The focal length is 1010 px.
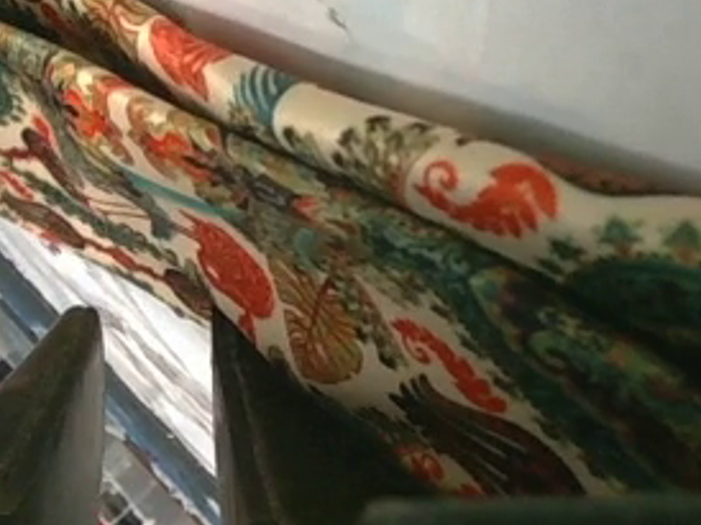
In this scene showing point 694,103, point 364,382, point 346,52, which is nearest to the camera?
point 694,103

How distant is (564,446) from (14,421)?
52 mm

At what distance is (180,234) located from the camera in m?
0.110

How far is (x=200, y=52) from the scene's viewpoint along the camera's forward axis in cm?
8.5

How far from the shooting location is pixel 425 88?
0.229 ft

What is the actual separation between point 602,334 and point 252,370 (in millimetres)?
56

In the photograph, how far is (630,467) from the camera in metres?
0.071

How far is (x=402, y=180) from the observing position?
7.0 cm

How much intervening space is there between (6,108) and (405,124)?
0.066 meters

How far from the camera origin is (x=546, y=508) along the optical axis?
36 millimetres

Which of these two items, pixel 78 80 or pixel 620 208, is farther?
pixel 78 80

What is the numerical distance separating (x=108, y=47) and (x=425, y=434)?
0.049m

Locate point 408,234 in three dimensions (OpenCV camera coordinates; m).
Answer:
(0.004, -0.002, 0.072)

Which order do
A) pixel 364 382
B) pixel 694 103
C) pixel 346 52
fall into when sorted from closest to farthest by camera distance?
pixel 694 103 < pixel 346 52 < pixel 364 382

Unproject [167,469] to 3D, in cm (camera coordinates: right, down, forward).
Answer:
(-7.2, 8.1, 39.5)

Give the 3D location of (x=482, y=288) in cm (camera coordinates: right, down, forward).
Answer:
(0.9, 0.2, 6.9)

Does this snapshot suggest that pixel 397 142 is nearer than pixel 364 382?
Yes

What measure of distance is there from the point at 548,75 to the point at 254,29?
31 mm

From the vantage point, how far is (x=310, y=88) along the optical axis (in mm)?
76

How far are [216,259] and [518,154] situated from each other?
0.050m

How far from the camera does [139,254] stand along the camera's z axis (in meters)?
0.129

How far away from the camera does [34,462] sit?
3.44 inches
